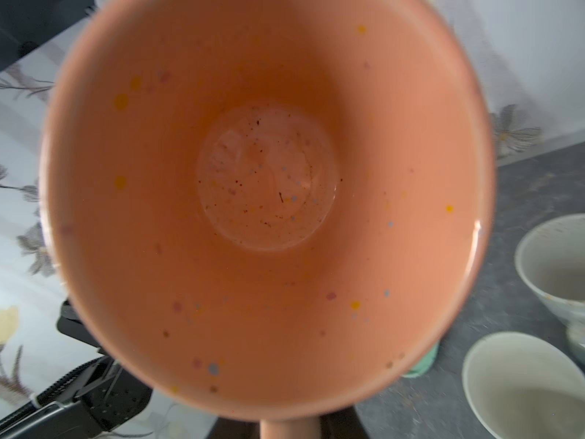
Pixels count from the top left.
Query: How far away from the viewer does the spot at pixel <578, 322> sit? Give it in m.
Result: 0.217 metres
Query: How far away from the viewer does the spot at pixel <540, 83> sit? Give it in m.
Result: 0.387 metres
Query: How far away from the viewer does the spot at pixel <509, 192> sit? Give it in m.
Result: 0.421 metres
